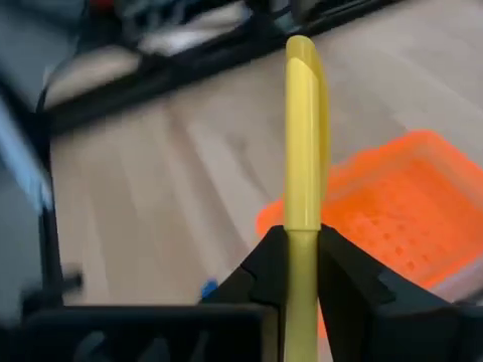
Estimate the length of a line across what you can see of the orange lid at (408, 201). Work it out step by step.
True size ≈ 14.2 cm
Edge pixels: (353, 156), (478, 257)
Size in the image = √((478 - 353)² + (257 - 156)²) = 161 px
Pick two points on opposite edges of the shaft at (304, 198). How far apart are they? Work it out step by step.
True size ≈ 1.2 cm
Edge pixels: (284, 198), (323, 198)
Size in the image = 323 - 284 = 39 px
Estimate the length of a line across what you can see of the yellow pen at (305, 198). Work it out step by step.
True size ≈ 1.2 cm
Edge pixels: (284, 198), (322, 199)
Size in the image = √((322 - 284)² + (199 - 198)²) = 38 px
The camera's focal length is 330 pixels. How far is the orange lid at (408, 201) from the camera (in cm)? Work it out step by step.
Distance = focal length × true size / size in the image = 330 × 14.2 / 161 = 29.1 cm
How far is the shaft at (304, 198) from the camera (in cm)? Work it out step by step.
Distance = focal length × true size / size in the image = 330 × 1.2 / 39 = 10.2 cm
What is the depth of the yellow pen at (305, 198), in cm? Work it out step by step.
Distance = focal length × true size / size in the image = 330 × 1.2 / 38 = 10.4 cm
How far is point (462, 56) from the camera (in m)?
0.433
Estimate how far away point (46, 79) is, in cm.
50.5
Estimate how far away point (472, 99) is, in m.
0.388
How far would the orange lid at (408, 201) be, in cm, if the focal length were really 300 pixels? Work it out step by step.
Distance = focal length × true size / size in the image = 300 × 14.2 / 161 = 26.5 cm
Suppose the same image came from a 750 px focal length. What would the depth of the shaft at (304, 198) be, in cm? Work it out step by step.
Distance = focal length × true size / size in the image = 750 × 1.2 / 39 = 23.1 cm
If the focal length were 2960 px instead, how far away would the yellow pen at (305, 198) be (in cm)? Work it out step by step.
Distance = focal length × true size / size in the image = 2960 × 1.2 / 38 = 93.5 cm
